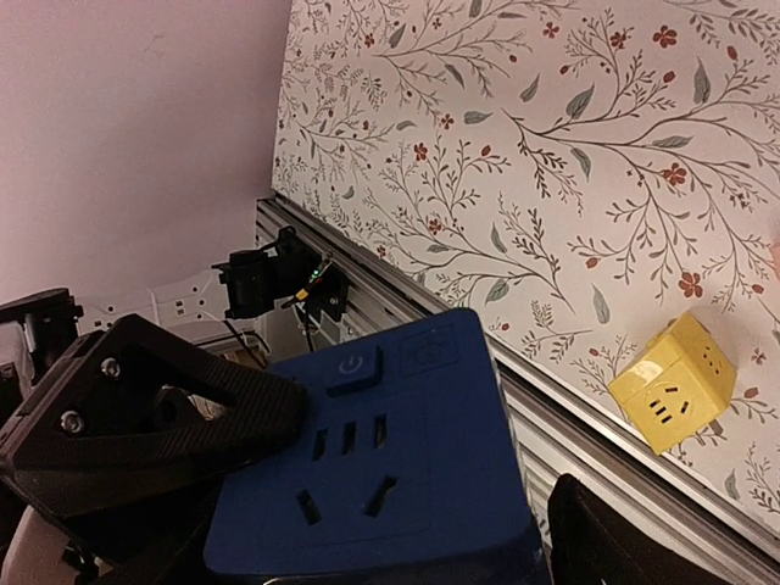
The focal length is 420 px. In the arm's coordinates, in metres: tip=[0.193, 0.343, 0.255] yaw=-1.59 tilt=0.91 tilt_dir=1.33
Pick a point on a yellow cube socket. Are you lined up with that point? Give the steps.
Yellow cube socket: pixel (675, 389)
Where the gripper would land if lowered vertically: (673, 303)
Offset right in the image ≈ 0.024 m
Offset up in the image ≈ -0.035 m
Image right, in the arm's axes = (cos(yaw), sin(yaw)) = (cos(-1.59), sin(-1.59)) = (-0.019, -1.000)
Image up, in the arm's axes = (-sin(yaw), cos(yaw)) = (1.000, -0.019)
Move = offset right · image right + offset up · image up = 0.024 · (-0.019, -1.000) + (-0.035) · (1.000, -0.019) = (-0.035, -0.023) m
New position = tip + move = (0.193, 0.343) + (-0.035, -0.023) = (0.158, 0.320) m
Distance to move = √((-0.035)² + (-0.023)²) = 0.042 m
Lined up (within 0.02 m)? 0.042 ≥ 0.02, so no
